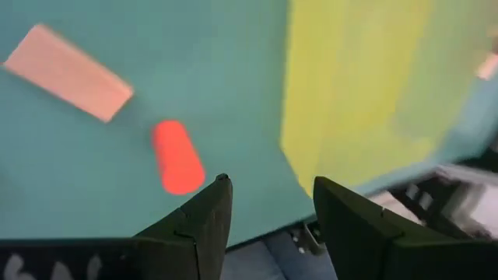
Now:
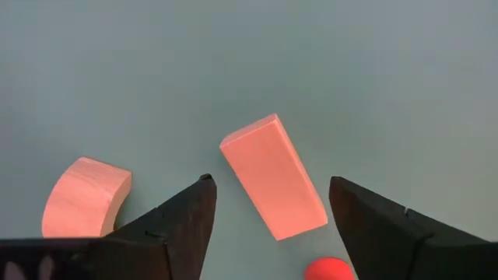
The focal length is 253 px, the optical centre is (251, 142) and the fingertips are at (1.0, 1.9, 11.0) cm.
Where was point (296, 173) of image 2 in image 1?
[81, 63]
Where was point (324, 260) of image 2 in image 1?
[162, 124]
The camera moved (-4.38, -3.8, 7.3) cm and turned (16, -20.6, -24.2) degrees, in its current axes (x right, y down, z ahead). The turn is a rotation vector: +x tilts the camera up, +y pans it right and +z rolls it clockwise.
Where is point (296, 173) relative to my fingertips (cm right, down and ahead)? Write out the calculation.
Match in image 1: (81, 63)
Lens distortion: small
Corrected for the turn = (81, 63) rotated by (-16, 20.6, 24.2) degrees = (219, 107)
Disparity in x = 219 - 296 = -77 px
Pixels from centre = 219 - 251 = -32 px
Depth = (focal length * move right - pixels from centre * move ahead) / disparity = (253 * (-4.38) - (-32) * 7.3) / (-77) = (-1108.14 - (-233.6)) / (-77) = -874.54 / (-77) = 11.4 cm
Right of the camera = (x - centre x) * depth / focal length = (296 - 251) * 11.4 / 253 = 2.0 cm
Down from the camera = (y - centre y) * depth / focal length = (173 - 142) * 11.4 / 253 = 1.4 cm
Offset = (right, down, depth) - fingertips = (2.0, 1.4, 11.4) - (1.0, 1.9, 11.0) = (1.0, -0.5, 0.4) cm
Between the fingers? maybe
